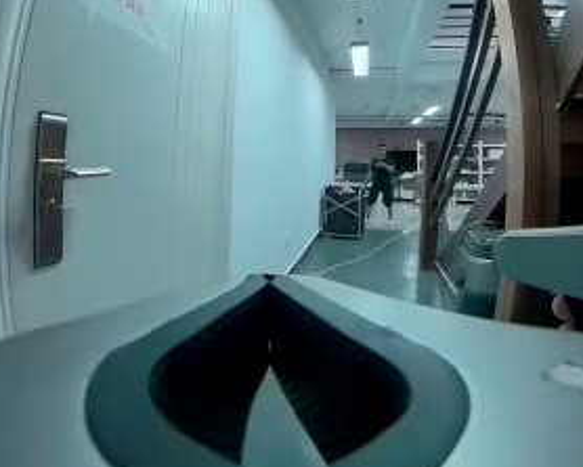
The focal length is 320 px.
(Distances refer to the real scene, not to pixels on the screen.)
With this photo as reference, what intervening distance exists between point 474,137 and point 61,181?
189.1 centimetres

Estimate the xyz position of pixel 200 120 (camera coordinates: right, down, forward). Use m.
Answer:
(-0.339, -0.406, 1.083)

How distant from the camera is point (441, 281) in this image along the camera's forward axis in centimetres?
264.7

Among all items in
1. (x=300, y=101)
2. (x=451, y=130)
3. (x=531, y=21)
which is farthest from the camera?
(x=300, y=101)

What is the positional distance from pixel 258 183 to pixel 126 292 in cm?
105.1

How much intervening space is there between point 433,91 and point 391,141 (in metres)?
0.846

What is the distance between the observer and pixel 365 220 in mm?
4232

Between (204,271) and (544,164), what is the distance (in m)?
1.305

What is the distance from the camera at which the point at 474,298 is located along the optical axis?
4.852 feet

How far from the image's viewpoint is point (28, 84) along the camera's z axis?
451 millimetres

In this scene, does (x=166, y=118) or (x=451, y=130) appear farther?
(x=451, y=130)

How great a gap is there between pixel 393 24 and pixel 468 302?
8.464 ft

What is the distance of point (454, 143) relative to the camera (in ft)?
6.484

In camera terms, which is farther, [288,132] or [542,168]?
[288,132]

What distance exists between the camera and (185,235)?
112.0 cm

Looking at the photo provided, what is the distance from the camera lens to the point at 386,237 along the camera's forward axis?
3978 millimetres

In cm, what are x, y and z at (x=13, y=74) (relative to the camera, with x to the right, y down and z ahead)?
(-52.1, -25.5, 41.0)

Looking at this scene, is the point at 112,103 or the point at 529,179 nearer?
the point at 112,103

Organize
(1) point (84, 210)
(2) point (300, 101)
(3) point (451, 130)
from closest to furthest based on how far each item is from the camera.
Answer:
(1) point (84, 210) → (3) point (451, 130) → (2) point (300, 101)

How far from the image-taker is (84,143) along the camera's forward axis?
2.069ft

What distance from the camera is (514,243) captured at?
149mm

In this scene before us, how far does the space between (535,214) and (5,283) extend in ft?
4.784

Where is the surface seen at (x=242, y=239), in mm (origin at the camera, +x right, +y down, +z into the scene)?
(-247, 36, 1627)
